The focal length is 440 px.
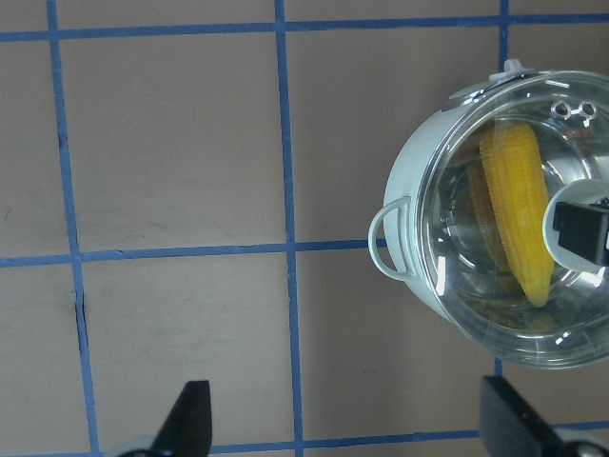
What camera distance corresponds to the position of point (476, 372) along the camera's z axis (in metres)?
0.520

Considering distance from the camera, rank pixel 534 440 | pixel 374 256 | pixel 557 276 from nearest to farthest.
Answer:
pixel 534 440 → pixel 374 256 → pixel 557 276

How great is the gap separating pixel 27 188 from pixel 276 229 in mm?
276

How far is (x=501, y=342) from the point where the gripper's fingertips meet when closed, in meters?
0.283

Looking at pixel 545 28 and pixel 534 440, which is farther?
pixel 545 28

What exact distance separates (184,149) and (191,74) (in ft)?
0.261

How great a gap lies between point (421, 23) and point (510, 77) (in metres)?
0.144

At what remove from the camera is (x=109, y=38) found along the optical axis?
18.34 inches

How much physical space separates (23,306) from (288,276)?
0.988 feet

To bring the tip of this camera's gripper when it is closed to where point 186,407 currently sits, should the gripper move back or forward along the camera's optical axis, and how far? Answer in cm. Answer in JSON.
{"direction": "back", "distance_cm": 3.5}

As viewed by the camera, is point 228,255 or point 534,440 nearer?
point 534,440

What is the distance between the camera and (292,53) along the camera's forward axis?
474 millimetres

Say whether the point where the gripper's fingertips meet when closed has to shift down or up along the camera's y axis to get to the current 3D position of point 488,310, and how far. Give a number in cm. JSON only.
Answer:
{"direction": "down", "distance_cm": 2.5}

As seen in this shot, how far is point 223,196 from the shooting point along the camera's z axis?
19.22 inches

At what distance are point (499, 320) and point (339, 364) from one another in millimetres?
186

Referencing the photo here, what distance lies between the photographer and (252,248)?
1.626 ft

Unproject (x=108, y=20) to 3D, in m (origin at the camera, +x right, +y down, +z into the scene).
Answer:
(-0.212, -0.219, 0.463)

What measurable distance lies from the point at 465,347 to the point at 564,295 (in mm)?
133

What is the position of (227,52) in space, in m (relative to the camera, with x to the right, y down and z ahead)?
(-0.087, -0.187, 0.471)

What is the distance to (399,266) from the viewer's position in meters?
0.425

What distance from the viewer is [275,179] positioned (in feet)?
1.601

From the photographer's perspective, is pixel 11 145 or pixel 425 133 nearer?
pixel 425 133

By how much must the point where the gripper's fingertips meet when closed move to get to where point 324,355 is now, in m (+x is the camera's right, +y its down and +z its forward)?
(0.007, 0.090, 0.351)

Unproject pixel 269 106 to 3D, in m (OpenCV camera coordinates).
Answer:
(-0.042, -0.132, 0.479)

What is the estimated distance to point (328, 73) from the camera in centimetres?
47.7

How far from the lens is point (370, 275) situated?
503 mm

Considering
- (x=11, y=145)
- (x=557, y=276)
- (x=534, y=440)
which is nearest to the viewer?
(x=534, y=440)
